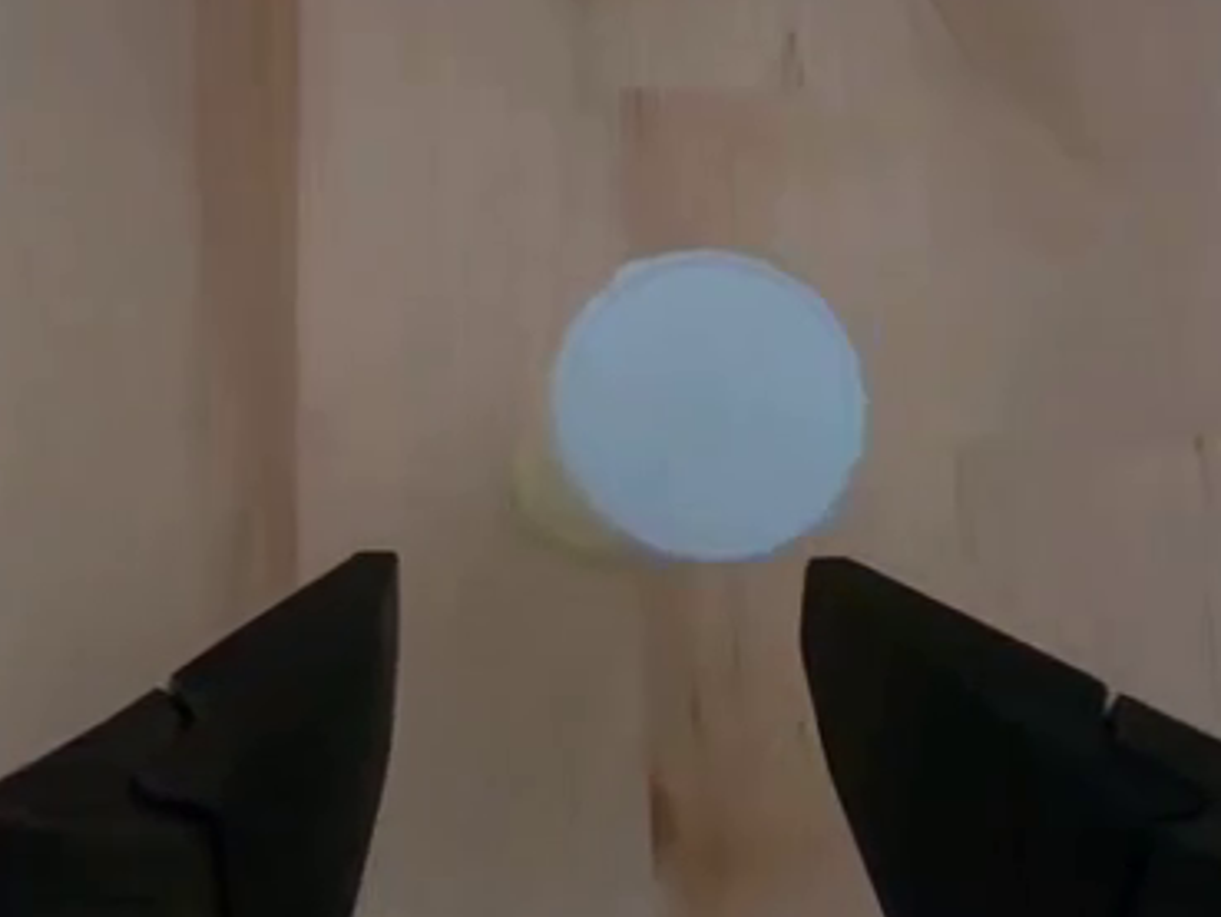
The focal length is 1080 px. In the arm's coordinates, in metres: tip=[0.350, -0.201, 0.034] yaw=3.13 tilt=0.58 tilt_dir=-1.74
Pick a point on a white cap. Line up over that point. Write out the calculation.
White cap: pixel (713, 405)
Spot straight below the gripper: (568, 631)
Gap right in the image ≈ 0.003 m
Gap up in the image ≈ 0.015 m
Image right, in the arm's axes = (cos(yaw), sin(yaw)) = (cos(3.13), sin(3.13)) = (-1.000, 0.012)
Image up, in the arm's axes = (-sin(yaw), cos(yaw)) = (-0.012, -1.000)
Move = gap right × image right + gap up × image up = 0.003 × (-1.000, 0.012) + 0.015 × (-0.012, -1.000) = (-0.003, -0.015) m
Target = tip + move = (0.350, -0.201) + (-0.003, -0.015) = (0.347, -0.216) m
Distance to move = √((-0.003)² + (-0.015)²) = 0.015 m
Lined up before the move (within 0.02 m)? 0.015 < 0.02, so yes
